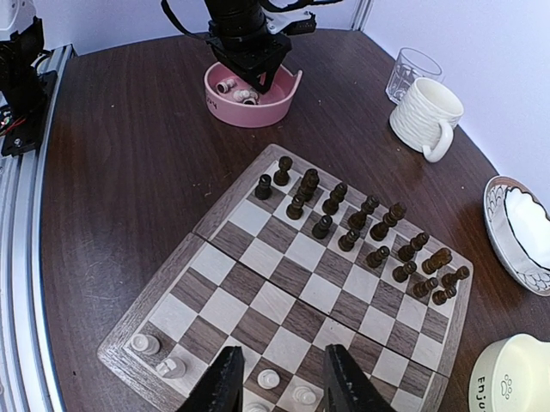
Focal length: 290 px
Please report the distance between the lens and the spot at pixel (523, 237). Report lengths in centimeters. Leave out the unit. 34.4
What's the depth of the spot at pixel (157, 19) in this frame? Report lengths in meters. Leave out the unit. 0.499
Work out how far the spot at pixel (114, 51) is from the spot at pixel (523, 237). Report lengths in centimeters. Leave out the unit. 78.7
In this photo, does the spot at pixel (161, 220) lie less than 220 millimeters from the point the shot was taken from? no
